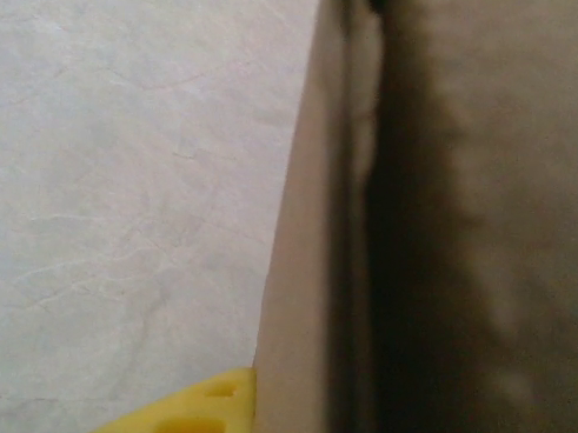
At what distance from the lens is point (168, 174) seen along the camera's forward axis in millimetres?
192

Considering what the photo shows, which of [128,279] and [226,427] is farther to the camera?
[128,279]

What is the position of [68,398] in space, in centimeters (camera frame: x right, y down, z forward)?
(-6.3, 5.2, 12.9)

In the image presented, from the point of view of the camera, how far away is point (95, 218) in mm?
162

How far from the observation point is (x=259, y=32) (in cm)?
29.4

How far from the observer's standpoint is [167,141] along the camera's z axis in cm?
20.1

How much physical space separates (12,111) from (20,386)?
99mm

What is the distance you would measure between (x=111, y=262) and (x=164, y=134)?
0.069 meters

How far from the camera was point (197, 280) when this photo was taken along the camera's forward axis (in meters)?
0.174

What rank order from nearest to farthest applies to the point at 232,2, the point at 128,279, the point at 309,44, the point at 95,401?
the point at 95,401 < the point at 128,279 < the point at 232,2 < the point at 309,44

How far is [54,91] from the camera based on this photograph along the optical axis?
17.9cm

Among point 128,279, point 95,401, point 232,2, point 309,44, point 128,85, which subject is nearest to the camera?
point 95,401

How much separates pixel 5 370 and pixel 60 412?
0.064ft

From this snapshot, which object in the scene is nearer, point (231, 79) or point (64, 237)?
point (64, 237)

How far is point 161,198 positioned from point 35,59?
0.254 feet

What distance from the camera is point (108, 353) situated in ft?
0.464

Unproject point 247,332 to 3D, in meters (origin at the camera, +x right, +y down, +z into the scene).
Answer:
(-0.016, 0.044, 0.176)

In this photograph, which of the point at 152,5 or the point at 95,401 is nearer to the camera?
the point at 95,401

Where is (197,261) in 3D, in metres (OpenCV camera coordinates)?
(-0.036, 0.018, 0.178)

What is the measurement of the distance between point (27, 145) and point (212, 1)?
16.6 cm

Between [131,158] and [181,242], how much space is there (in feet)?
0.135

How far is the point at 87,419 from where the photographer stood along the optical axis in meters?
0.129

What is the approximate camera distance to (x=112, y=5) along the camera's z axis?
0.225 metres
